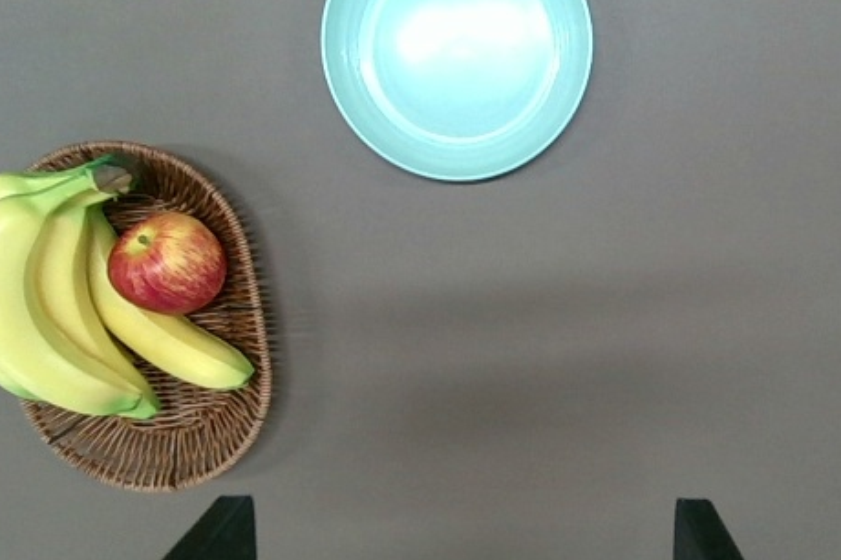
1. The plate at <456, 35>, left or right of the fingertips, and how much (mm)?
Left by 33 mm
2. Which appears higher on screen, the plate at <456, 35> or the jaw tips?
The plate at <456, 35>
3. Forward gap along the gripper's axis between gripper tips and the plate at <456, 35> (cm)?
38.7 cm
